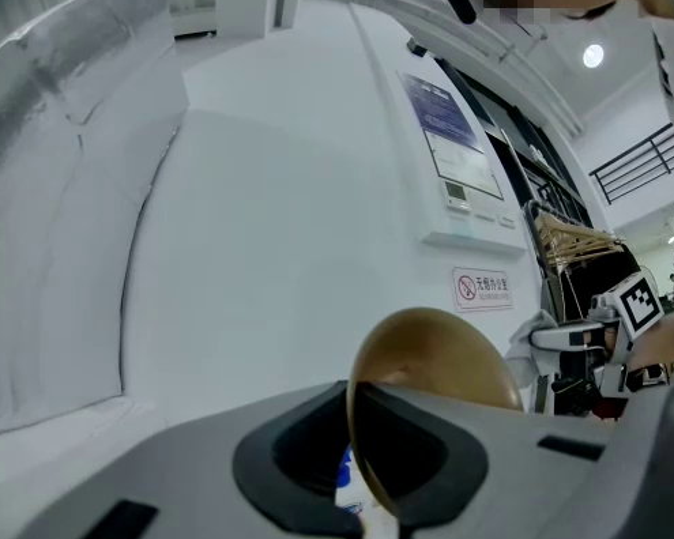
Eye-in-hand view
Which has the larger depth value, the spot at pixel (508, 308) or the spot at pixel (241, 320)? the spot at pixel (508, 308)
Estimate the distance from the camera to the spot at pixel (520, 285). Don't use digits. fifty-four centimetres
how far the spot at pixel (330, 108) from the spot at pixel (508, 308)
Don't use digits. eighty-two centimetres
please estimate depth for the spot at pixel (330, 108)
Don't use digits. fifty-six centimetres
